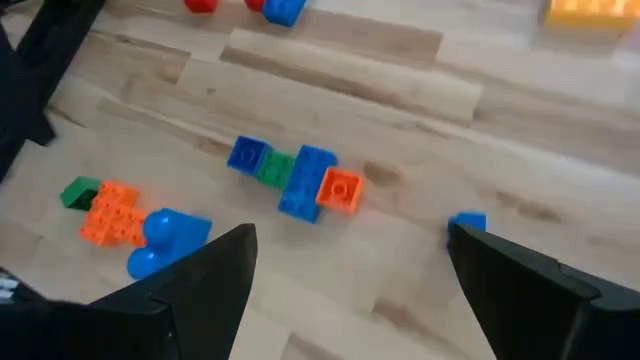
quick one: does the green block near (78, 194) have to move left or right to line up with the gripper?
right
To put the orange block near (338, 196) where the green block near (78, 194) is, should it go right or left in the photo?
left
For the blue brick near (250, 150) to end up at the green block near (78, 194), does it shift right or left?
left
